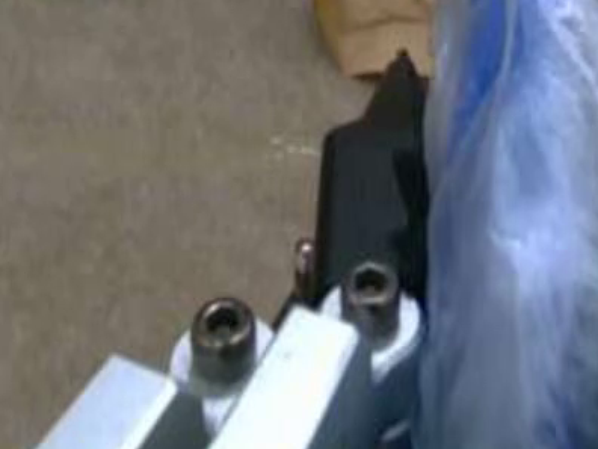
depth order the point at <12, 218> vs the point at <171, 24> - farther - the point at <171, 24>
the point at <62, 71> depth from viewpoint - 67.3 cm
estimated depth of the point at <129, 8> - 73.8 cm
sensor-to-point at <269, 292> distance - 57.9 cm
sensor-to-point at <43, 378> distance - 51.0 cm
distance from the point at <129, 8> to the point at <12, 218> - 22.9 cm
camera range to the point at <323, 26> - 75.1 cm
